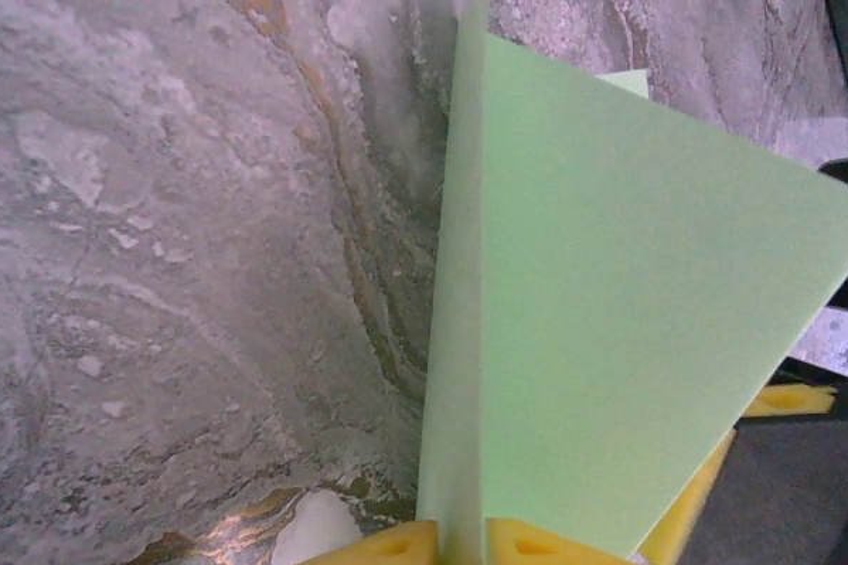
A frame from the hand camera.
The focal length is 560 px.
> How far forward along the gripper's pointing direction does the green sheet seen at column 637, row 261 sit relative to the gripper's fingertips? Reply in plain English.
The green sheet seen at column 637, row 261 lies ahead of the gripper tips, along the gripper axis, by 0.4 inches.
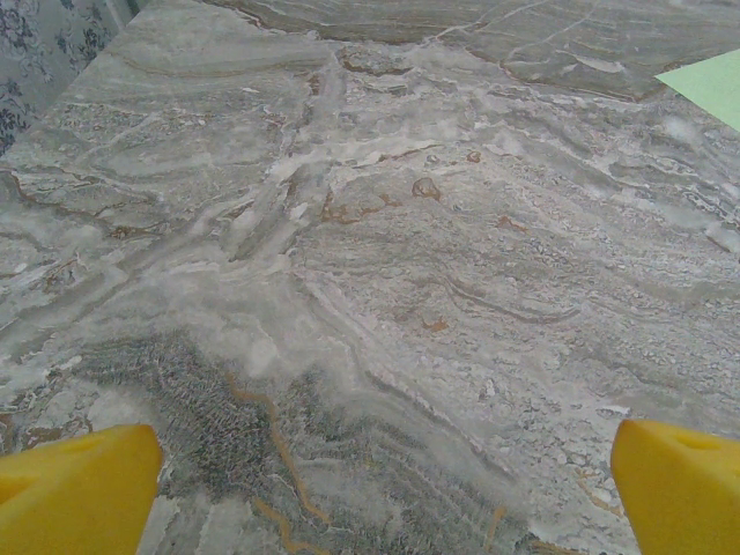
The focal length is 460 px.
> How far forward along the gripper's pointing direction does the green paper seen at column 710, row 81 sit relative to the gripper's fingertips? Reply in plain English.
The green paper seen at column 710, row 81 lies ahead of the gripper tips, along the gripper axis, by 8.5 inches.
